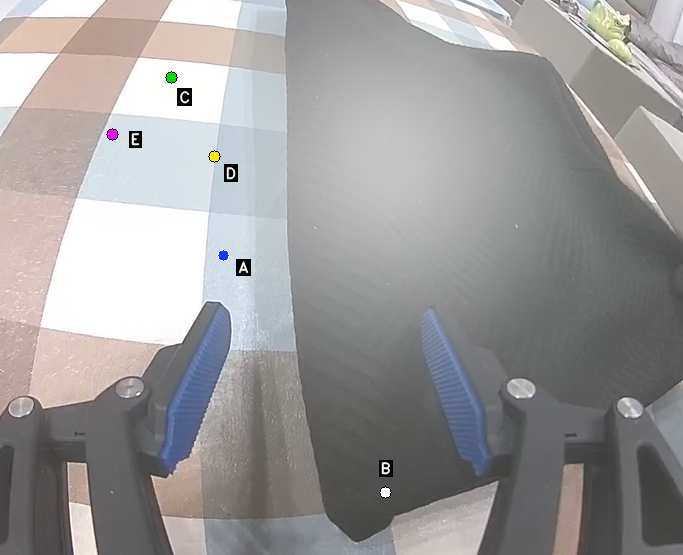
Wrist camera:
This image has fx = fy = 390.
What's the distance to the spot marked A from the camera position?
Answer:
approximately 17.8 centimeters
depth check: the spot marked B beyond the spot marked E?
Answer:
no
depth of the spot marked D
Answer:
approximately 20.6 centimeters
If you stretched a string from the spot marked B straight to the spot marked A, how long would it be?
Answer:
approximately 12.3 centimeters
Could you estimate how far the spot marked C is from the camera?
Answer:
approximately 22.8 centimeters
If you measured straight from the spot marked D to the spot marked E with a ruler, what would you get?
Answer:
approximately 6.4 centimeters
